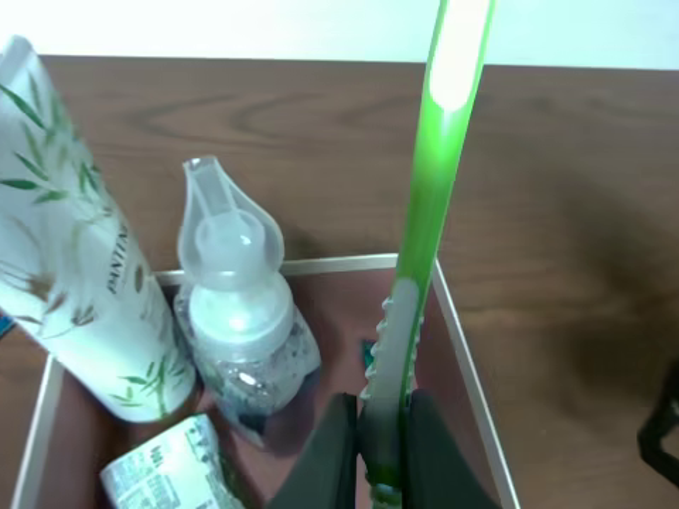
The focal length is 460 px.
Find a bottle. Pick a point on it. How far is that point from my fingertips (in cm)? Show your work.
Where the fingertips would meet: at (364, 418), depth ~ 9.5 cm
Bottle: at (246, 332), depth ~ 18.1 cm
Ahead = object depth - fingertip depth = 18.1 - 9.5 = 8.6 cm
Right of the fingertips ~ -4.7 cm
Down from the fingertips ~ -0.3 cm
Distance = sqrt(ahead**2 + right**2 + down**2) = sqrt(8.6**2 + (-4.7)**2 + (-0.3)**2) = 9.8 cm
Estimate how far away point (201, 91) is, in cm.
45.5
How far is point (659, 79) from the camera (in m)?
0.58
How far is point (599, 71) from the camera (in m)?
0.58
